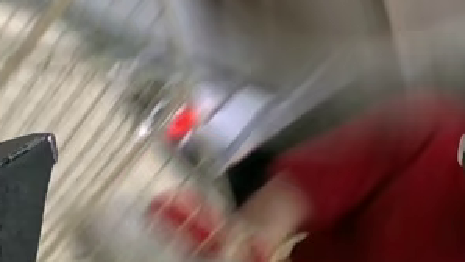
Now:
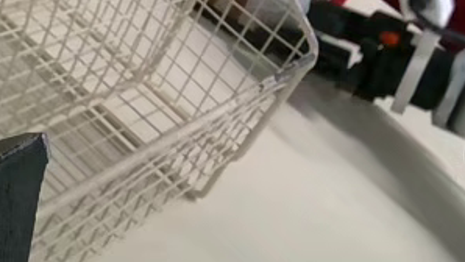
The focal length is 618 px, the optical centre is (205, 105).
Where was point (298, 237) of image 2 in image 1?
out of view
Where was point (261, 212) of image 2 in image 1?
out of view
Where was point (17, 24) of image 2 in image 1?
out of view
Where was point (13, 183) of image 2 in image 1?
on the gripper
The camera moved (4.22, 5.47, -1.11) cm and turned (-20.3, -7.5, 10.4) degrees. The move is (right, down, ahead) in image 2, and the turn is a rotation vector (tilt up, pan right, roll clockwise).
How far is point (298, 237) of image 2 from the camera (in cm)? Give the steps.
Same point in image 1: out of view, so can't triangulate
Estimated depth: about 34.0 cm
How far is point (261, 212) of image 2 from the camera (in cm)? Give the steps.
Same point in image 1: out of view, so can't triangulate
Estimated depth: about 34.0 cm
